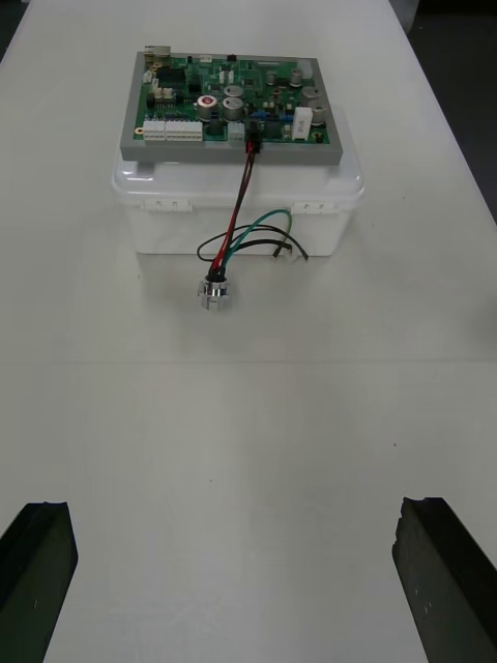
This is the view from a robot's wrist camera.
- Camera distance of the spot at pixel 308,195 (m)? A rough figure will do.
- ~0.39m.
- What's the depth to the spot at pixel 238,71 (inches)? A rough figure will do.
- ~16in.
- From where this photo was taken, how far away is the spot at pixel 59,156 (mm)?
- ~551mm.
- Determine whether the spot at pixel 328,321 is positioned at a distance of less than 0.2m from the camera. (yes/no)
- No.
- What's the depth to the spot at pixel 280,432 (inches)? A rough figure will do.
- ~15in.
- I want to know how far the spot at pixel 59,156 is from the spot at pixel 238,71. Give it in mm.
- ~284mm.
